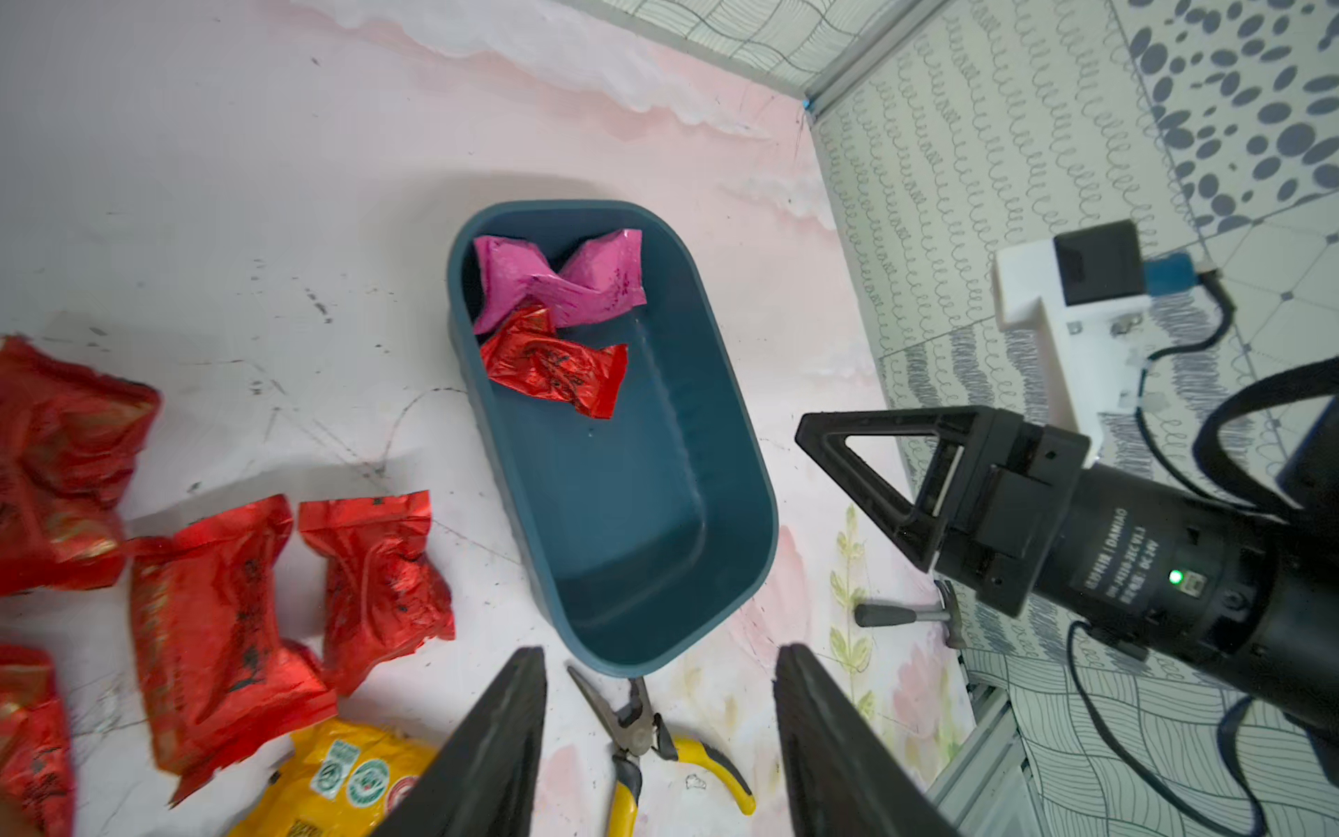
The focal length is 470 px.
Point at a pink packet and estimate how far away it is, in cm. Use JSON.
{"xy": [593, 291], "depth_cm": 27.9}
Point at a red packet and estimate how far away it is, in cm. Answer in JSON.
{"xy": [388, 594], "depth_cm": 21.4}
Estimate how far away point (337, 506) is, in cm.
21.0
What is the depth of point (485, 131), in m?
0.33
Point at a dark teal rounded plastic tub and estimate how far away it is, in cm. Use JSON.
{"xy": [639, 501], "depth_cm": 33.0}
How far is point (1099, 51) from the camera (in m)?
0.42
